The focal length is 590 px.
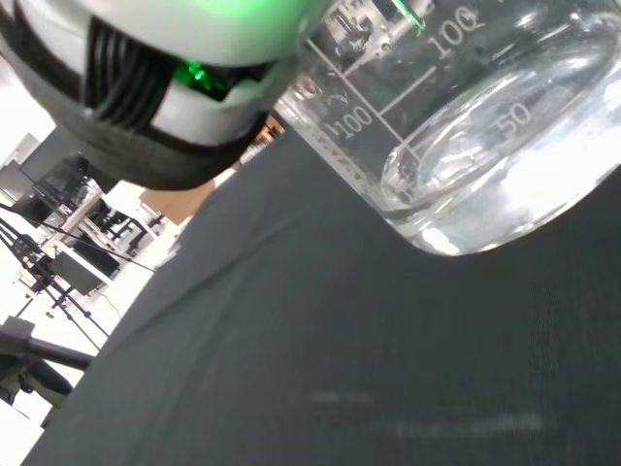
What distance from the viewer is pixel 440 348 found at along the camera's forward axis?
22.2cm

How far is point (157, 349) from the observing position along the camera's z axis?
0.484 metres

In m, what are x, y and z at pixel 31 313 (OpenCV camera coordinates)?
(-2.972, 0.837, 6.322)

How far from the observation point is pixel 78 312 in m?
5.591

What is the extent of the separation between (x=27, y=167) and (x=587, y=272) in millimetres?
6154

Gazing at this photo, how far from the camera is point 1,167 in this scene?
5845 mm

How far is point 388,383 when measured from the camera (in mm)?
229

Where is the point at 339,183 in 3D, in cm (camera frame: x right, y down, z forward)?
(2.0, -3.9, 45.5)

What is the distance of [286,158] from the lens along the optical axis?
2.162 feet

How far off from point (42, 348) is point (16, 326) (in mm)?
35

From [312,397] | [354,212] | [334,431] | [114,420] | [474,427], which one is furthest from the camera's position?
[114,420]

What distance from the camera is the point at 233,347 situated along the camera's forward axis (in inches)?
14.54

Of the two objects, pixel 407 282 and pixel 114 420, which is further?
pixel 114 420

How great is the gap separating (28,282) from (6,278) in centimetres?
22.5

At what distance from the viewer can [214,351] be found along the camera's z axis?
38.7 centimetres

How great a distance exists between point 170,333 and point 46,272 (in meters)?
6.015

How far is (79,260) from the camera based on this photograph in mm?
5411

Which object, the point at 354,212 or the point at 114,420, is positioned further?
the point at 114,420

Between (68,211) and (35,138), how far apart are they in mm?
806

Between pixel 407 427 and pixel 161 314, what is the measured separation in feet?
1.290

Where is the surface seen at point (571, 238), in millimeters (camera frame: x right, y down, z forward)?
(92, 2, 213)

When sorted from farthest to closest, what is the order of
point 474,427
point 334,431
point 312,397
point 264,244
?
point 264,244 → point 312,397 → point 334,431 → point 474,427

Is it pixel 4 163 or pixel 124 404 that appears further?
pixel 4 163
